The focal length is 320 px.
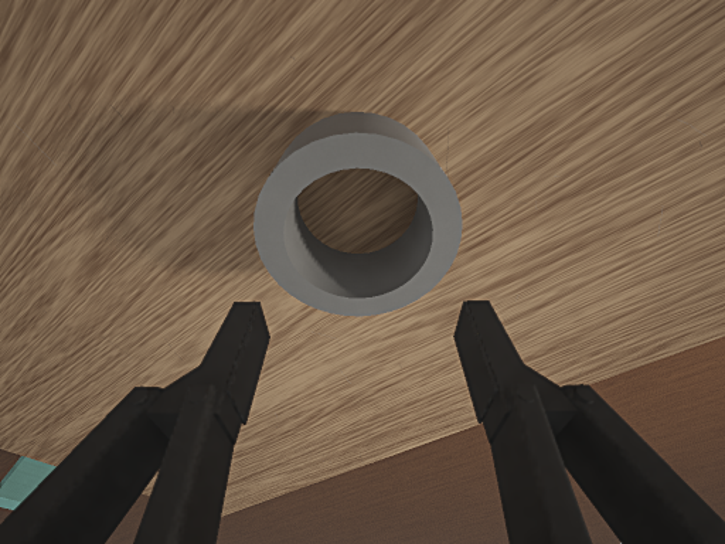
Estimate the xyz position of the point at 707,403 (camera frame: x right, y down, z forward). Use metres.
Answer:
(1.713, 0.651, 1.566)

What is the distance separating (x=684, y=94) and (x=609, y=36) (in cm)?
5.7

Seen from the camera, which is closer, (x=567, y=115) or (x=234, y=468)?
(x=567, y=115)

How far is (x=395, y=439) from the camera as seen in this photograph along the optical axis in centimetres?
38.3

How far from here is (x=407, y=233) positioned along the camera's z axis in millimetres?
209

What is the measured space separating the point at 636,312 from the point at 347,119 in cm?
28.1

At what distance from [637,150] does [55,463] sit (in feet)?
2.21

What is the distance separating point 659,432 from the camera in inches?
68.34

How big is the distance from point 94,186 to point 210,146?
0.261ft

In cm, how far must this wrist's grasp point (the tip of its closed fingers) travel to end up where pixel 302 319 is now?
15.5

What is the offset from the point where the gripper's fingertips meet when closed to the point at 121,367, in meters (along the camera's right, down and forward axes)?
(-0.224, 0.071, 0.177)

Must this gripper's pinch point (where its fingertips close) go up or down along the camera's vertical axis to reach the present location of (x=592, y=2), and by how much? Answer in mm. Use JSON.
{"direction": "up", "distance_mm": 141}

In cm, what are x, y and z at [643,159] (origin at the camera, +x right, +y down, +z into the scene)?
(16.7, -6.7, 18.7)

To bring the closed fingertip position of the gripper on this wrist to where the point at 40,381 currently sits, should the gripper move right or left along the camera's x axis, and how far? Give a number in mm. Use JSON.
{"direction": "left", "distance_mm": 309}

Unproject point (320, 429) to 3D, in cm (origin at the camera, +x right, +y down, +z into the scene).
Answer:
(-4.8, 18.3, 36.6)

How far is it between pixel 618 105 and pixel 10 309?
0.44 metres

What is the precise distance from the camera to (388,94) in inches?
6.49

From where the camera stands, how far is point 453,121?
0.568ft

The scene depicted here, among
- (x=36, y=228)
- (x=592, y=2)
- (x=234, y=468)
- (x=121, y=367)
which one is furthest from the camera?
(x=234, y=468)

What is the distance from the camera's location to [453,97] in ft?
0.55

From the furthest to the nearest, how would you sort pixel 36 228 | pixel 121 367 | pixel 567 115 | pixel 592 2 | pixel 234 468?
pixel 234 468
pixel 121 367
pixel 36 228
pixel 567 115
pixel 592 2

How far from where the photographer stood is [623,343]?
0.29 meters

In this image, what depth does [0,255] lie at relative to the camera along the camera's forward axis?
21.8 centimetres

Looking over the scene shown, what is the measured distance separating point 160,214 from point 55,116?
0.07 meters

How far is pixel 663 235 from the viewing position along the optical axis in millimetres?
219
